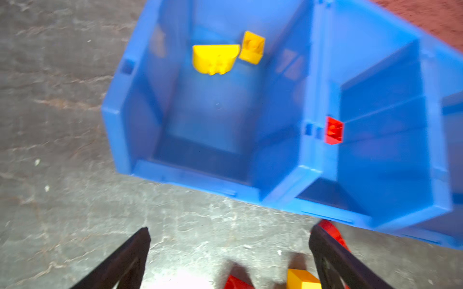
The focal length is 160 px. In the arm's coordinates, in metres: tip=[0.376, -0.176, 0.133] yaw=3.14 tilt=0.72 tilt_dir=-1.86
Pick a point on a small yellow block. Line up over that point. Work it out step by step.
Small yellow block: at (251, 54)
Spot straight below the gripper: (204, 207)
Offset right in the image ~ 0.061 m
Offset up in the image ~ 0.204 m
Image right, in the arm's axes = (cos(yaw), sin(yaw)) = (cos(3.14), sin(3.14)) = (-1.000, 0.002)
Image up, in the arm's axes = (-sin(yaw), cos(yaw)) = (-0.002, -1.000)
Move = offset right * image right + offset up * image up = 0.061 * (-1.000, 0.002) + 0.204 * (-0.002, -1.000) = (-0.061, -0.204) m
Target = tip + move = (0.376, -0.176) + (-0.061, -0.204) = (0.315, -0.380) m
Distance to move = sqrt((-0.061)**2 + (-0.204)**2) = 0.213 m
Already lined up (within 0.02 m)? 0.213 >= 0.02, so no
